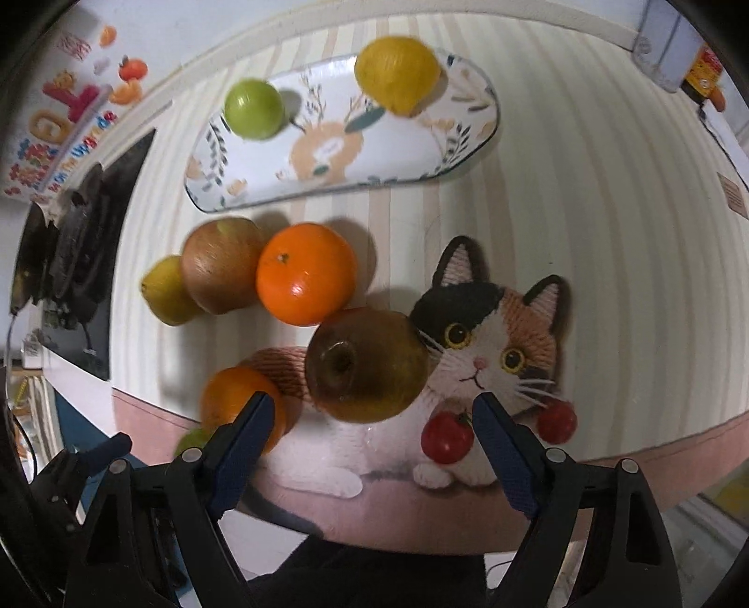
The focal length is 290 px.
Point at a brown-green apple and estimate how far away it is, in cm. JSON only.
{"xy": [367, 367], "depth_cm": 12.6}
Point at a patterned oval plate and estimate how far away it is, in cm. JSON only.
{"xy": [403, 154], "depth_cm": 18.2}
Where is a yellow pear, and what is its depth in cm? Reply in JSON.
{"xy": [164, 295], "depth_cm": 17.8}
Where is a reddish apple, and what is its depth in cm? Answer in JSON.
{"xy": [220, 265], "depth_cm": 15.5}
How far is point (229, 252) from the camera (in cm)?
15.6
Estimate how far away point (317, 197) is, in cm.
20.4
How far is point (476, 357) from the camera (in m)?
0.169
